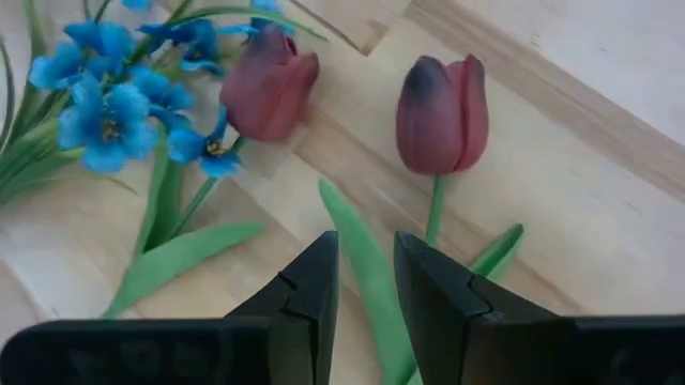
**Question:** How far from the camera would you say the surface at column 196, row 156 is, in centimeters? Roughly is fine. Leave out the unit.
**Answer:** 14

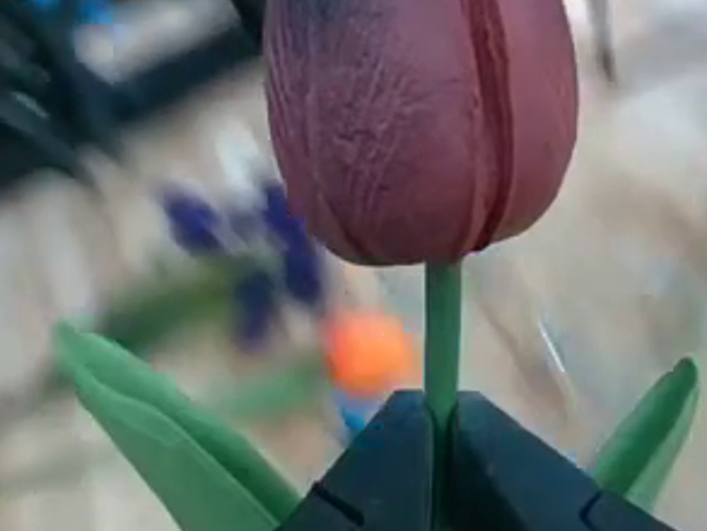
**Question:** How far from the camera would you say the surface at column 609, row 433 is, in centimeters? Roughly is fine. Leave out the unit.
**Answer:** 35

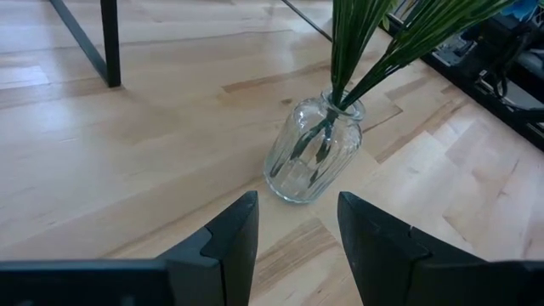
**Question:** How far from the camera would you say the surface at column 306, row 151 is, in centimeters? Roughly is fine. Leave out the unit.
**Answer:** 20

